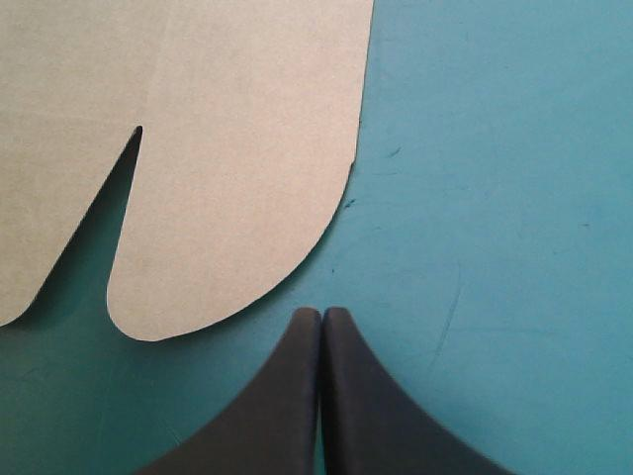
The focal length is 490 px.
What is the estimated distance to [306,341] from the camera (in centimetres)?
9.8

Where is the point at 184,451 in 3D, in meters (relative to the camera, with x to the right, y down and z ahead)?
(-0.017, 0.030, 0.063)

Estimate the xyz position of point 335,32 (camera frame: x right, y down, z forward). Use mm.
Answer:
(9, -79, 214)

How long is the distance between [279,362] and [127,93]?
0.17m

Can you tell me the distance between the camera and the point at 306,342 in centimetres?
9.8

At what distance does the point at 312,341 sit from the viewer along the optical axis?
9.9 cm

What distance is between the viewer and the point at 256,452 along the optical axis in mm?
63

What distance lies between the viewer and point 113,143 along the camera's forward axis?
0.21m

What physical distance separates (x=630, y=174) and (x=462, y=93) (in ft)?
0.22

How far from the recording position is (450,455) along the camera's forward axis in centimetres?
6.4

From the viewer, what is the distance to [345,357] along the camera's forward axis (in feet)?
0.30

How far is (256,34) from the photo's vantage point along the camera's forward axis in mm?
215

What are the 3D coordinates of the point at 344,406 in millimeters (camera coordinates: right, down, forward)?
(5, 30, 77)

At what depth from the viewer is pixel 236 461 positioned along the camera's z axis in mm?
61

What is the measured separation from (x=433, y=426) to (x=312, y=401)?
2.0 centimetres

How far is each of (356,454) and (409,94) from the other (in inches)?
6.40
